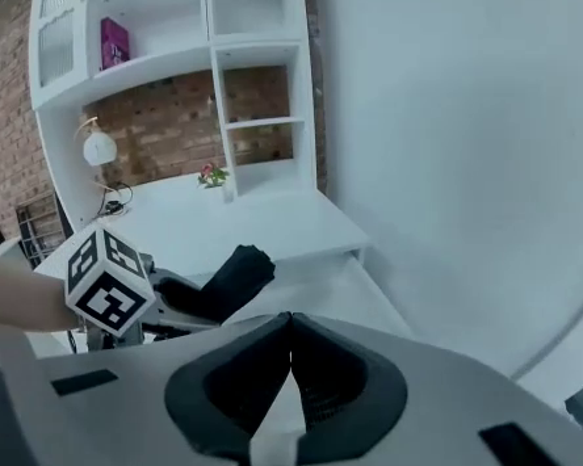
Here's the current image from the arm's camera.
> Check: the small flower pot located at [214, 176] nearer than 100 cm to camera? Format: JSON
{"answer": true}
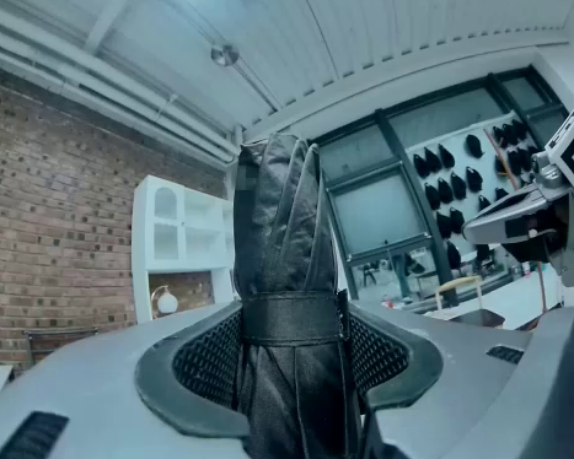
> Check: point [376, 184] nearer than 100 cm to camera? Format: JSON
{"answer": false}
